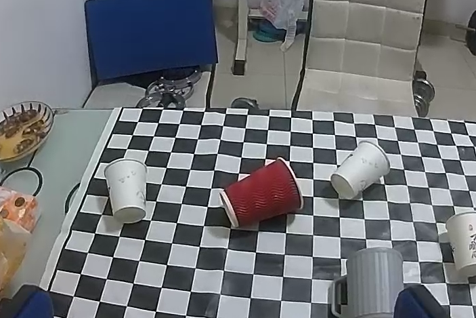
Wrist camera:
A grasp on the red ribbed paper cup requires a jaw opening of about 73 millimetres.
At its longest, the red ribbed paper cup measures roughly 115 millimetres.
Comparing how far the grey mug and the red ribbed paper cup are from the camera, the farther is the red ribbed paper cup.
